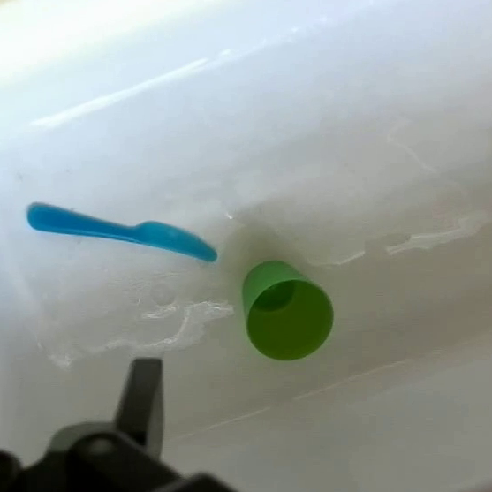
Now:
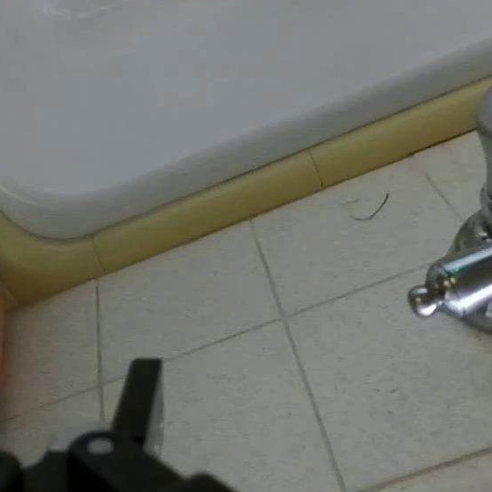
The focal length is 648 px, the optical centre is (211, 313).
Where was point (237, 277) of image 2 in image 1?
out of view
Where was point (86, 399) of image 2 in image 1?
out of view
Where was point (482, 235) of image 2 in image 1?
out of view
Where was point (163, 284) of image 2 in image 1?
out of view
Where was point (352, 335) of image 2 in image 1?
out of view
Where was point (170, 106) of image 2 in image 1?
out of view
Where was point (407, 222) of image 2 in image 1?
out of view
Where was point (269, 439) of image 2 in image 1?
out of view
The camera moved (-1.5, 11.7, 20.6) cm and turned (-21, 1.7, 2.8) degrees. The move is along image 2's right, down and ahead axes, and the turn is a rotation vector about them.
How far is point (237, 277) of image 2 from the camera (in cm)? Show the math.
Match in image 1: out of view, so can't triangulate
Depth ≈ 38.3 cm
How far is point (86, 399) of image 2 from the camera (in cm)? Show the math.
Match in image 1: out of view, so can't triangulate
Depth ≈ 35.9 cm
